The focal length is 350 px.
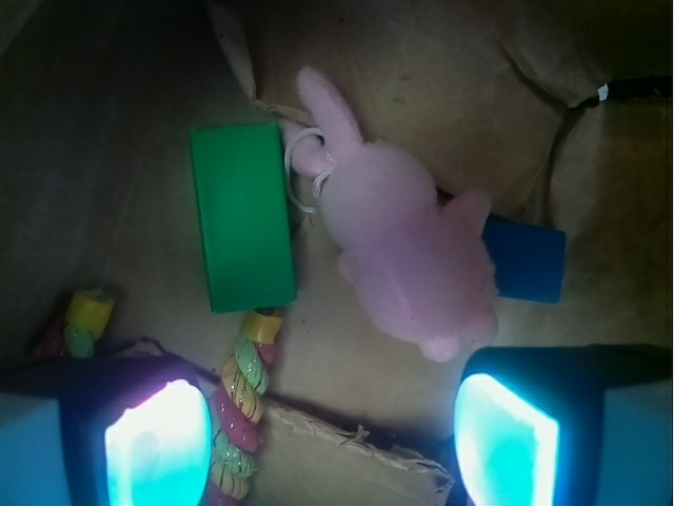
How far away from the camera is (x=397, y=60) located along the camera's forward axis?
0.441 feet

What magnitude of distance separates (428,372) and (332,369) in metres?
0.042

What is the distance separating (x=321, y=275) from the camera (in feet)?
0.453

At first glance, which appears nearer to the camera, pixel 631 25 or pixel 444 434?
pixel 631 25

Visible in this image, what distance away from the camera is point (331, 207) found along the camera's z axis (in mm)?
116

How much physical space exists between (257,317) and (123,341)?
5.2cm

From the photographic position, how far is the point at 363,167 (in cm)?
11.0

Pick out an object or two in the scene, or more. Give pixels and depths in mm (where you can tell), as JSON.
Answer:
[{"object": "pink plush bunny", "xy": [405, 248], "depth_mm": 105}, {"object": "blue block", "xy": [528, 259], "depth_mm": 134}, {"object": "green block", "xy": [243, 215], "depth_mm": 117}, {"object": "twisted rope", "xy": [243, 407]}]

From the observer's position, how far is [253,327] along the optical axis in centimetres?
12.2

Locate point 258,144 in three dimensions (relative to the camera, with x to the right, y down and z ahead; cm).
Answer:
(-2.1, -3.8, 11.7)

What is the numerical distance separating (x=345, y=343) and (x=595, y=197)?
11.7 centimetres

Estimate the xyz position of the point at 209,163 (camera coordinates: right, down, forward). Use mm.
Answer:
(-37, -31, 115)

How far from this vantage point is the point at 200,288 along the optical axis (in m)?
0.129

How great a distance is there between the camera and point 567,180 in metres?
0.140

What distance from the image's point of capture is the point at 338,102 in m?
0.115

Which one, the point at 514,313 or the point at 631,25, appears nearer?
the point at 631,25

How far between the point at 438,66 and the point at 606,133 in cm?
7.1
